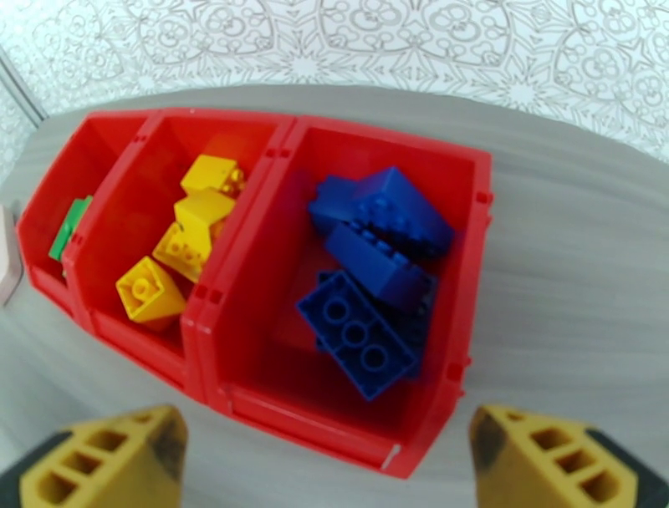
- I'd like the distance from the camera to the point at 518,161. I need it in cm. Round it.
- 27cm
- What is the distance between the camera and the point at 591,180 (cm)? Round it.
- 25cm
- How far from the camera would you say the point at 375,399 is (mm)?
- 200mm
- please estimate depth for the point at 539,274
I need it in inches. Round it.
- 9in
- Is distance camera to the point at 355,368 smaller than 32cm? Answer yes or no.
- Yes
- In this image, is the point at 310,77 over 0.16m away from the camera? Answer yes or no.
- Yes
